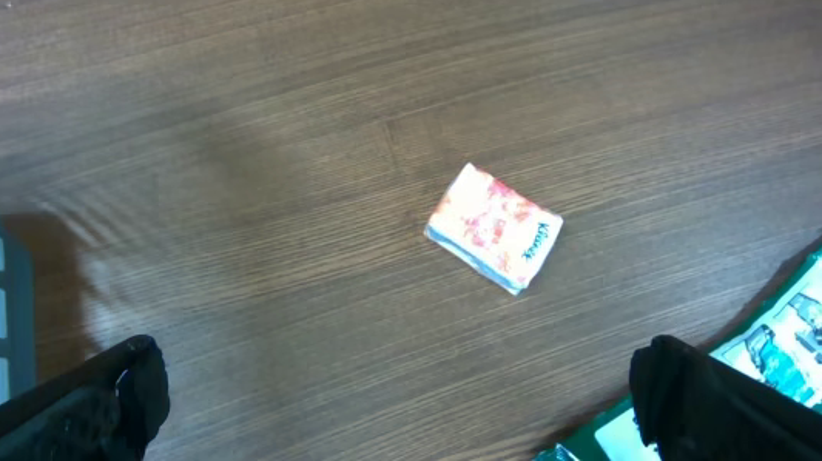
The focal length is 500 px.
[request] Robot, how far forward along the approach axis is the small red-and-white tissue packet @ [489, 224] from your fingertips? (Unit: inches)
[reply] The axial distance from the jaws to the small red-and-white tissue packet @ [489, 224] is 8.0in.
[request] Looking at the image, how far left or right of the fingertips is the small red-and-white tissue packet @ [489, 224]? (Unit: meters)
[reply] To line the gripper up with the small red-and-white tissue packet @ [489, 224], it needs to move 0.052m to the right.
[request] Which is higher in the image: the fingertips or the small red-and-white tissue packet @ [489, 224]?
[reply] The small red-and-white tissue packet @ [489, 224] is higher in the image.
